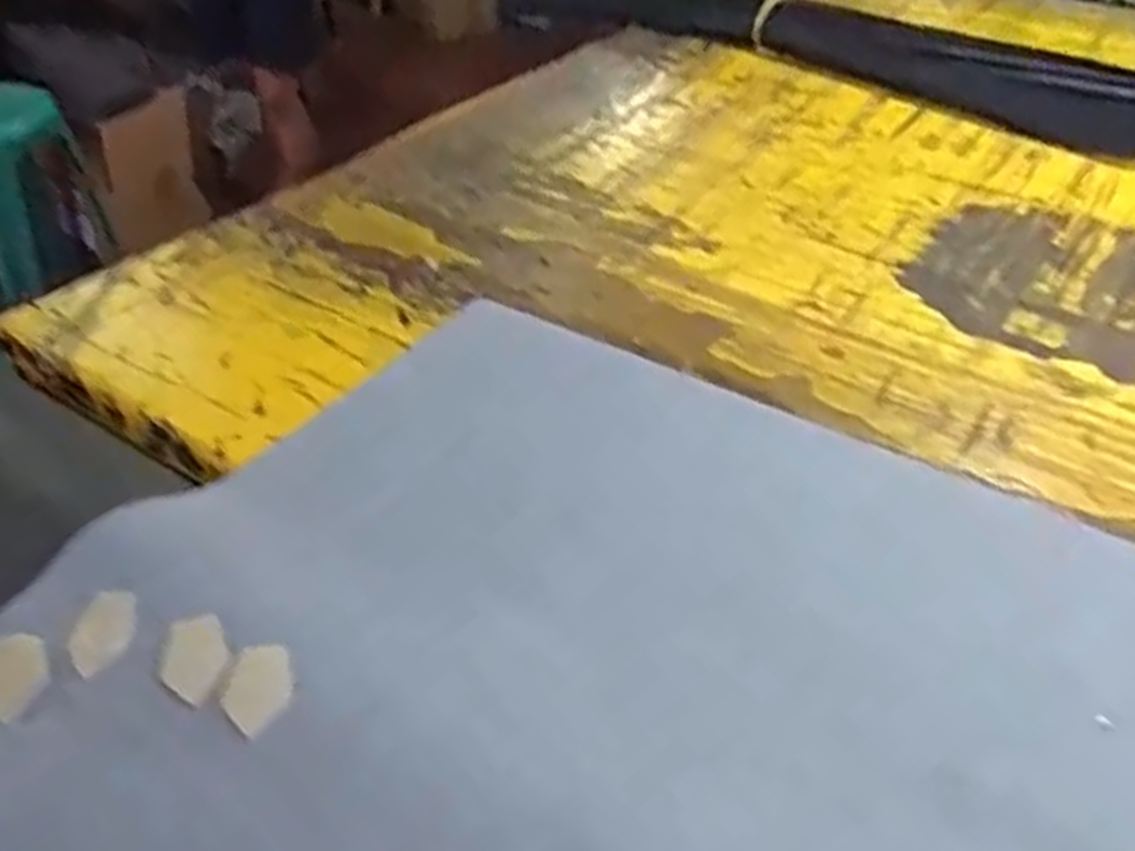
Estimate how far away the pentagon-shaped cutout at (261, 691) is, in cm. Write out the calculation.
Edge pixels: (256, 645), (256, 736)
True size ≈ 5.3 cm
Size in the image = 736 − 645 = 91 px
Focal length ≈ 990 px
Distance = focal length × true size / size in the image = 990 × 5.3 / 91 = 57.7 cm
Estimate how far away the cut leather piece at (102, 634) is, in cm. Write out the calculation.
Edge pixels: (133, 592), (79, 674)
True size ≈ 6.0 cm
Size in the image = √((133 − 79)² + (674 − 592)²) = 98 px
Distance = focal length × true size / size in the image = 990 × 6.0 / 98 = 60.6 cm
